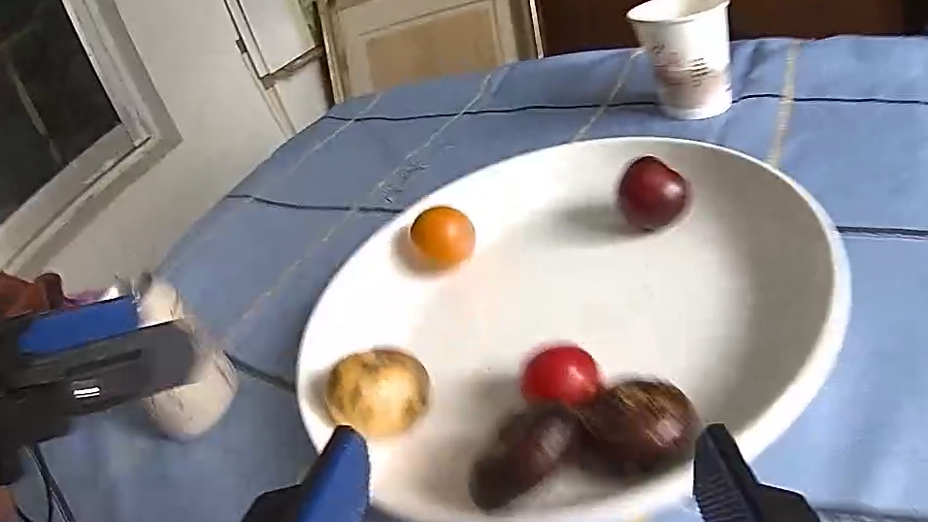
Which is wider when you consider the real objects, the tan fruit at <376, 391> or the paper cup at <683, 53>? paper cup
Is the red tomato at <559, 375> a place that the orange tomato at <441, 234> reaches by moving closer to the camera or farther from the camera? closer
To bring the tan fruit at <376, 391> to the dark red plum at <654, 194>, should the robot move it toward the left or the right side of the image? right
